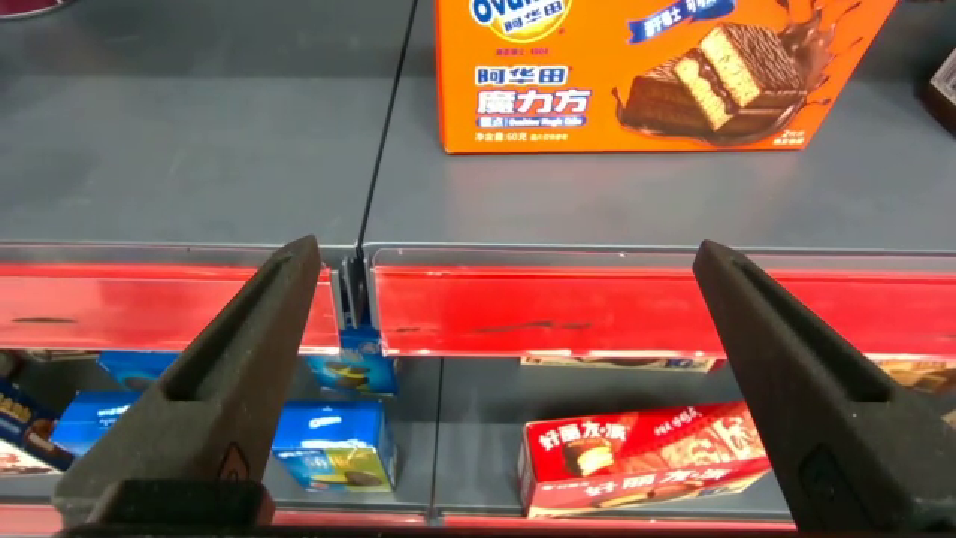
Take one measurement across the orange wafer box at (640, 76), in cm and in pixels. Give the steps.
Physical size ~ 17.6 cm
Endpoints: (438, 76), (849, 76)
Size in the image = 849 - 438 = 411 px
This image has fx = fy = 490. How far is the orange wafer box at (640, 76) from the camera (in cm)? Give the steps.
Distance = focal length * physical size / size in the image = 490 * 17.6 / 411 = 21.0 cm
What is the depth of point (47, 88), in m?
0.278
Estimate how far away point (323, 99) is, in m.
0.269
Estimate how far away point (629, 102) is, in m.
0.217
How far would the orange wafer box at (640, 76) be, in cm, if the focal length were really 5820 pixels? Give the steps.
Distance = focal length * physical size / size in the image = 5820 * 17.6 / 411 = 249.2 cm
